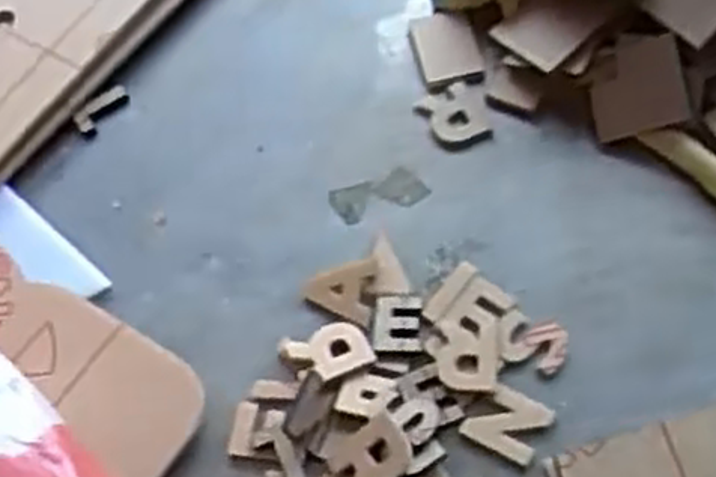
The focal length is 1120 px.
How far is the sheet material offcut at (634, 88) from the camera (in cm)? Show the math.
Opposite edges: (589, 95), (684, 74)
Real size ≈ 4.0 cm
Apparent size = √((684 − 589)² + (95 − 74)²) = 97 px
Depth = focal length × real size ÷ apparent size = 1120 × 4.0 ÷ 97 = 46.2 cm
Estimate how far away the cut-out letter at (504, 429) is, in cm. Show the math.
Opposite edges: (461, 422), (532, 461)
Real size ≈ 3.0 cm
Apparent size = √((532 − 461)² + (461 − 422)²) = 81 px
Depth = focal length × real size ÷ apparent size = 1120 × 3.0 ÷ 81 = 41.5 cm
